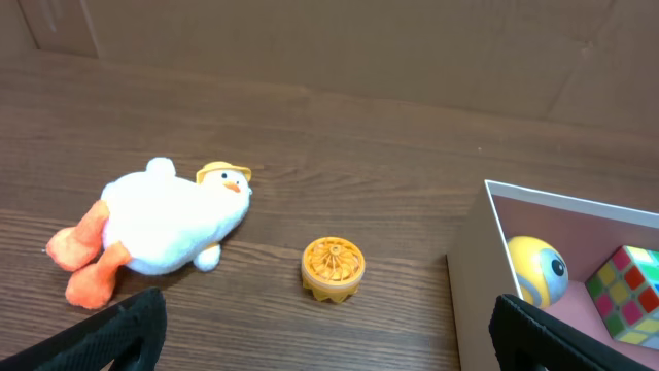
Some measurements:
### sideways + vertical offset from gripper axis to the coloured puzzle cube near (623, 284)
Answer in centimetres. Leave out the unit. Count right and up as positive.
[+24.0, -11.9]

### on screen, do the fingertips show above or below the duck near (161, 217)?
below

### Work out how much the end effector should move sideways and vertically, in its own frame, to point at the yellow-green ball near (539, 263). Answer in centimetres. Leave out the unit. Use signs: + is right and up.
[+16.0, -9.2]

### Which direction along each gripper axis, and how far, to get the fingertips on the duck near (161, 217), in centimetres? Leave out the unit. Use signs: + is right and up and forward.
[-12.0, -5.2, +13.1]

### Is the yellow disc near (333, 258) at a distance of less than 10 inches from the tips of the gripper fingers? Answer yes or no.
yes

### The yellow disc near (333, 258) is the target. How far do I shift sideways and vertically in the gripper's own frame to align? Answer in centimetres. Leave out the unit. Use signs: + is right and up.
[+0.2, -10.2]

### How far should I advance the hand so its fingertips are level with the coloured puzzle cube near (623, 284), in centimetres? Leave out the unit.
13.7

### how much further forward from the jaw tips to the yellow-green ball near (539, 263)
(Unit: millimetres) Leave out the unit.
132

